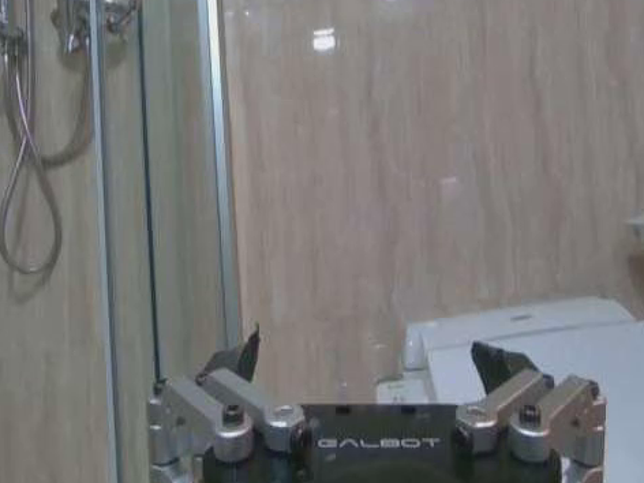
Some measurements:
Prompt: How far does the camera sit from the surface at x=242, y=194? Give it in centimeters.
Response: 109.3

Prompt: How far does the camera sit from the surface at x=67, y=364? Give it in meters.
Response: 1.068

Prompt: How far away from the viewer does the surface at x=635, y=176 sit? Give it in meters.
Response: 1.031

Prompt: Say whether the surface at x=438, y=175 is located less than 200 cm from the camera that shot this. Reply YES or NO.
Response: YES

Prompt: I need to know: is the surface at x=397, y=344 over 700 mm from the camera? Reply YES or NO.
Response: YES

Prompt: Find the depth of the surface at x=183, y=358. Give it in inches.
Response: 30.9

